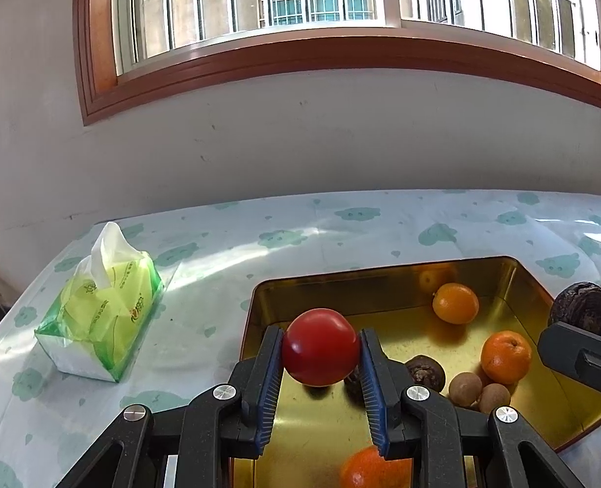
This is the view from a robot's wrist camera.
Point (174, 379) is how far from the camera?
214 millimetres
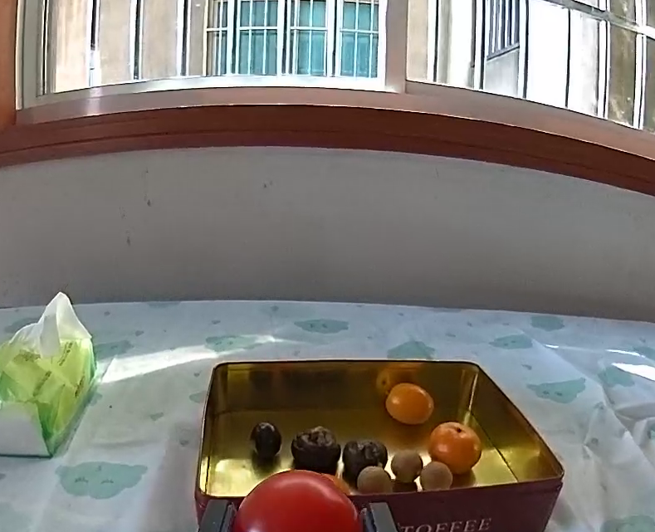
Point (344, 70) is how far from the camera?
960 millimetres
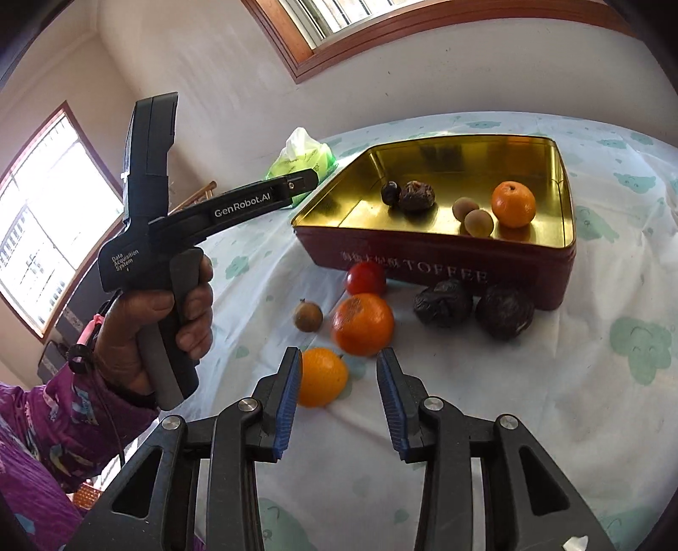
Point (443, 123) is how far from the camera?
412 millimetres
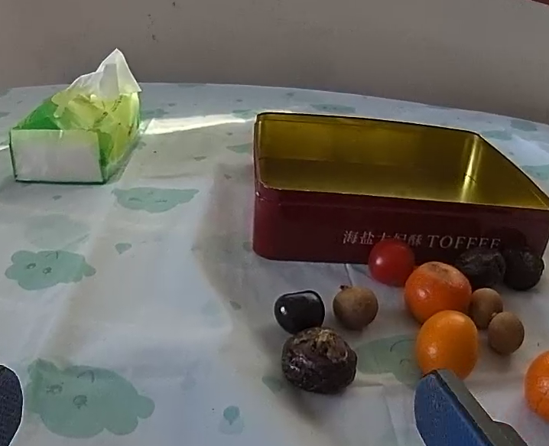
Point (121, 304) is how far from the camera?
263 millimetres
